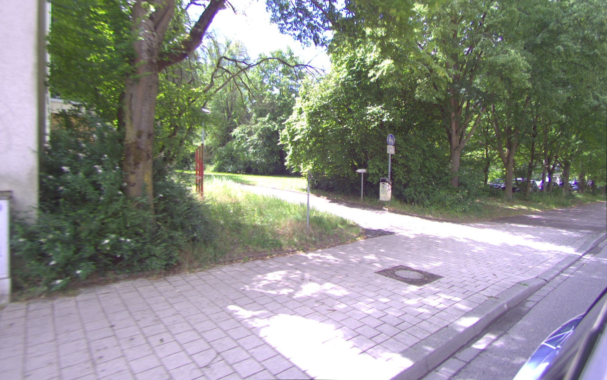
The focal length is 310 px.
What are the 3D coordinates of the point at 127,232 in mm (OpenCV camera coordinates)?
(-2343, 601, 4284)

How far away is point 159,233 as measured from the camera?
15.8 ft

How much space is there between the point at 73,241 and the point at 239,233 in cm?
279

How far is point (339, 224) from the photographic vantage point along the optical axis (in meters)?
7.93

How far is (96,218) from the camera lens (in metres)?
4.19

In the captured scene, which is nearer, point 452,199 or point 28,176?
point 28,176

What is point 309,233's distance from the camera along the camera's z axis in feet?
22.5

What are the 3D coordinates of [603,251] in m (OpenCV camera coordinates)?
(7.18, 1.47, 7.40)

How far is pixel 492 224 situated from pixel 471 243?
3.67 metres

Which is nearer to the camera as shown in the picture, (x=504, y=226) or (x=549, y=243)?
(x=549, y=243)

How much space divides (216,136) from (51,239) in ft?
156

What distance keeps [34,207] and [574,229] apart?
1364cm

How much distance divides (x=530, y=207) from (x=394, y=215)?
38.2 ft

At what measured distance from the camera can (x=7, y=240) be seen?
3288 millimetres

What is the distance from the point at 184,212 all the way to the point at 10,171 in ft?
7.29

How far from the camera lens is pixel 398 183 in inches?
552

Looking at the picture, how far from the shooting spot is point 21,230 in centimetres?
340

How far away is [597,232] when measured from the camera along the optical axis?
965cm

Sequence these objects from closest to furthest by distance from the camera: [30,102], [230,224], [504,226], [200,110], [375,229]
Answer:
[30,102] → [230,224] → [200,110] → [375,229] → [504,226]

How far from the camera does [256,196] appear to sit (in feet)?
34.1

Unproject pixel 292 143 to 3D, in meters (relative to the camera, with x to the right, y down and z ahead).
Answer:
(-0.36, -2.17, 16.67)

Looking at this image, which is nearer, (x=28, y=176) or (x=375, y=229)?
(x=28, y=176)

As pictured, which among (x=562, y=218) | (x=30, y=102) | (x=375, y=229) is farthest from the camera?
(x=562, y=218)
